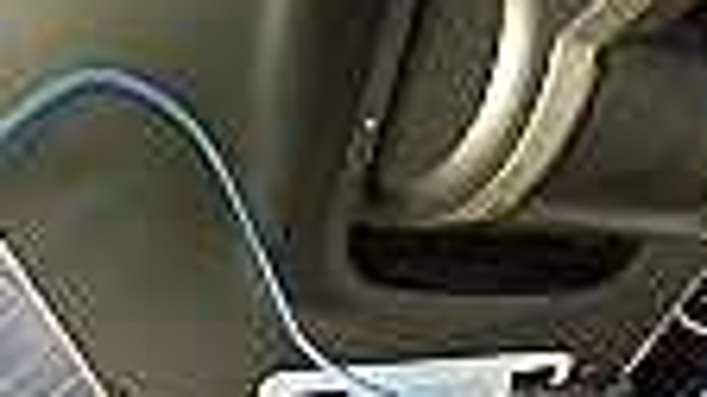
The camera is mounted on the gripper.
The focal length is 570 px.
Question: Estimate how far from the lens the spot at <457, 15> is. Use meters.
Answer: About 0.201 meters.

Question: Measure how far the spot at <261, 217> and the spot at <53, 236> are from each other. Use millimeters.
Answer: About 84 millimeters.

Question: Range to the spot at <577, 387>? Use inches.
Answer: The depth is 15.1 inches.

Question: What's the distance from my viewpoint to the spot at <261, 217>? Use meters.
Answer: Estimated at 0.247 meters.

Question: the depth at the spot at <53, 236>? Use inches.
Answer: The depth is 8.2 inches.

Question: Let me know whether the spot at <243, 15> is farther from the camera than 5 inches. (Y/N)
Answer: Y

